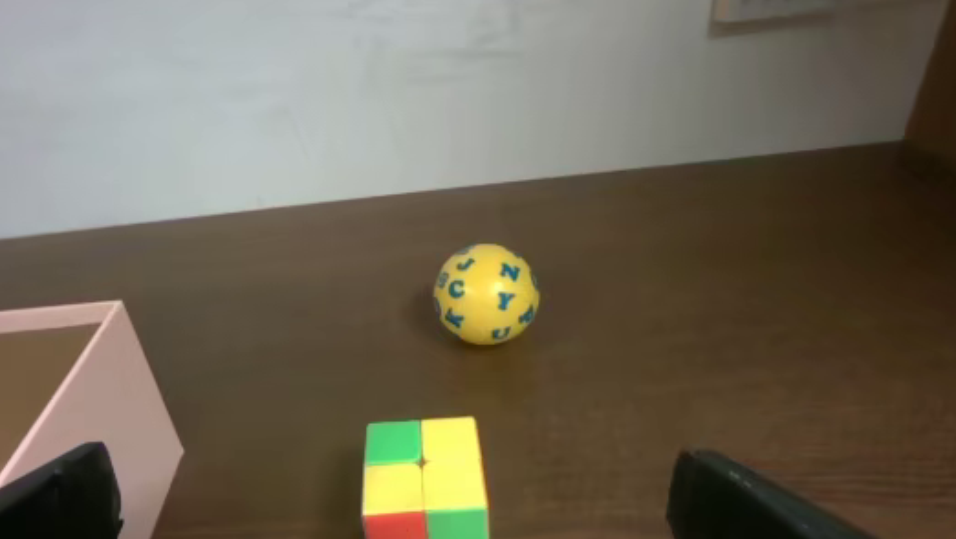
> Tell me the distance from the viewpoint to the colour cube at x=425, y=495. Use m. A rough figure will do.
0.23m
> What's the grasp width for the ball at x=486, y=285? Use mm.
64mm
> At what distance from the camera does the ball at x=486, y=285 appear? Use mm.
356mm
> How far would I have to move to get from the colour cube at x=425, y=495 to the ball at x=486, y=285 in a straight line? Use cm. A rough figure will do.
15cm
